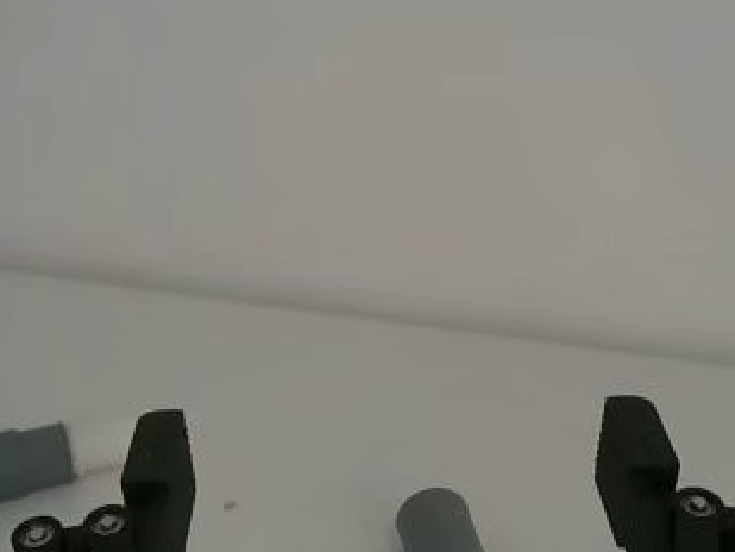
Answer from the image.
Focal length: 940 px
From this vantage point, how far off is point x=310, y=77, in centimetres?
The distance between the lens and point x=310, y=77 is 43.6 centimetres.

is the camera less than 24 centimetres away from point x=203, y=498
Nope.

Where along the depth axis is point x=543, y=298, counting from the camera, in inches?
Point x=543, y=298 is at a depth of 18.6 inches.

